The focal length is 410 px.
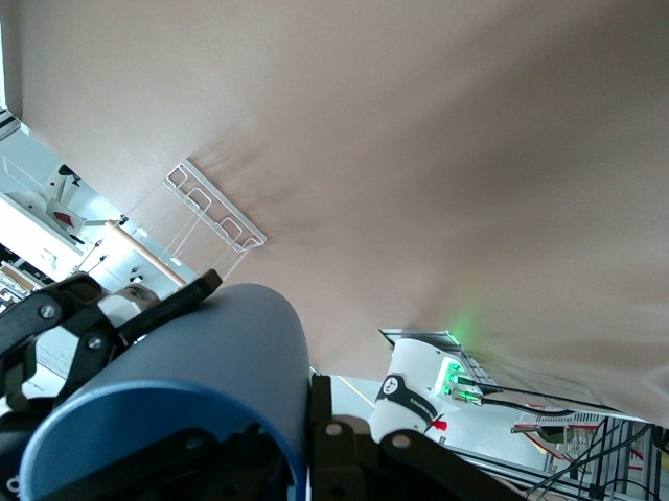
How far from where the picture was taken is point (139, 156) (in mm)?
849

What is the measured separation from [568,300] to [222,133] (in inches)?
22.74

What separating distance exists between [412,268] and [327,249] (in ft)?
0.567

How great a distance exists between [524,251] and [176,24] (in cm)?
54.3

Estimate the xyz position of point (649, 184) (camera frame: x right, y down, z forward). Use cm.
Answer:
(30.2, -6.6, 38.7)

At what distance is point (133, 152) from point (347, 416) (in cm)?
87.9

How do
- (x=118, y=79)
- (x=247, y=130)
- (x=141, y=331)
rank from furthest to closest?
1. (x=118, y=79)
2. (x=247, y=130)
3. (x=141, y=331)

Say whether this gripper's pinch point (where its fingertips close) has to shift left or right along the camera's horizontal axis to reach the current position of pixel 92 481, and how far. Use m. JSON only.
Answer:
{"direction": "left", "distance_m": 0.047}

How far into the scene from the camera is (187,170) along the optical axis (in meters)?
0.792

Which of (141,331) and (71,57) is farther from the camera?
(71,57)

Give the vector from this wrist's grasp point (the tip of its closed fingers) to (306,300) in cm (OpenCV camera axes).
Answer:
(-6.3, 5.8, 82.7)

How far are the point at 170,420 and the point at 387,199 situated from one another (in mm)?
460

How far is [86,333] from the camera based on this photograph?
196 mm

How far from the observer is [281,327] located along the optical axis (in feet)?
0.534

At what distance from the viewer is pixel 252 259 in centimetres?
96.2

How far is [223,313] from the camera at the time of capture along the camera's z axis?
0.511 ft

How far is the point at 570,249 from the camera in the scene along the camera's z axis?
0.492 metres

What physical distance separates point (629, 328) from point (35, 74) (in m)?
1.131

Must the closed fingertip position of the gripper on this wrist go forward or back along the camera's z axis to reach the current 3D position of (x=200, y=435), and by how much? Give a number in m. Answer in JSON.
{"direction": "back", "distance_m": 0.051}

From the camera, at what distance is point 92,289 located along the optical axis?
0.703 feet

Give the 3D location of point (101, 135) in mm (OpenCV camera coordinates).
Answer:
(-503, -251, 858)

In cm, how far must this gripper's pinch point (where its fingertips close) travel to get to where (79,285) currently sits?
14.1

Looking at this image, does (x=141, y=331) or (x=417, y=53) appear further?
(x=417, y=53)

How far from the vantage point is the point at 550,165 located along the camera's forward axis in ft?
1.381

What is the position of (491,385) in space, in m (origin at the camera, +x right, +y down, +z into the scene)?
(0.329, 0.285, 0.856)

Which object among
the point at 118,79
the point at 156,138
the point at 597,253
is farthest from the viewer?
the point at 156,138
